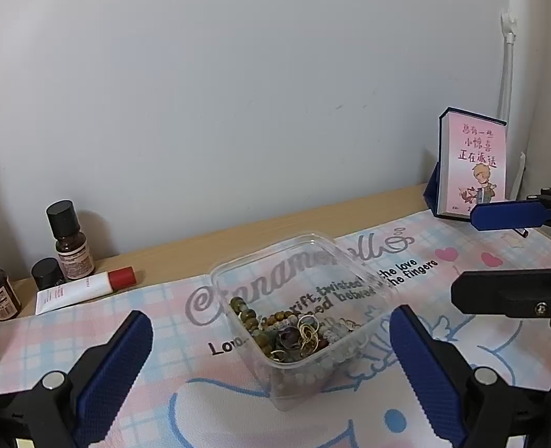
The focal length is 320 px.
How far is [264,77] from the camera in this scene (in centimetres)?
34.6

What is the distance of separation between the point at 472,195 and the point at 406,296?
208 mm

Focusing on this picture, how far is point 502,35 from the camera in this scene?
0.509m

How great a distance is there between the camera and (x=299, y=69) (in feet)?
1.183

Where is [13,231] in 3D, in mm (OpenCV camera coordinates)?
(-298, 8, 274)

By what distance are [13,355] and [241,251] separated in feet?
0.867

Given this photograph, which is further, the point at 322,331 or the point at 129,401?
the point at 322,331

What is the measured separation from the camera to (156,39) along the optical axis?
27.2cm

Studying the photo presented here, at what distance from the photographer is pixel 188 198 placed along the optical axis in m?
0.368

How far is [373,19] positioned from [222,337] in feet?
1.437

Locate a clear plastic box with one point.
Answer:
(299, 295)

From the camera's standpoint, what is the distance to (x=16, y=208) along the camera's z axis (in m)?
0.267

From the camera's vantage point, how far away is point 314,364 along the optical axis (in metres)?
0.180

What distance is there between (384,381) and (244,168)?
284mm

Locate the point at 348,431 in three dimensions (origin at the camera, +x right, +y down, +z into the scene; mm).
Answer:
(48, 136, 175)

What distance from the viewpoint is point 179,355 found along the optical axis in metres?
0.224

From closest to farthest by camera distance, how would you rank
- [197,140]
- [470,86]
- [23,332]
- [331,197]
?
[23,332], [197,140], [331,197], [470,86]

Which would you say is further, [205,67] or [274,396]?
[205,67]
